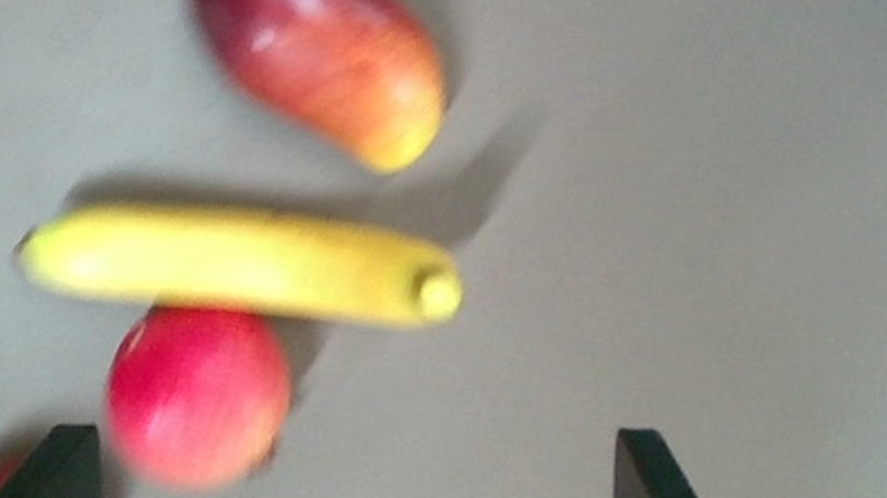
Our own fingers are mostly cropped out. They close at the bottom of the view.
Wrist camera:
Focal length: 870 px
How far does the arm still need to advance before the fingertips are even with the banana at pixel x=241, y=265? approx. 20.8 centimetres
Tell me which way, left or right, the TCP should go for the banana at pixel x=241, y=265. left
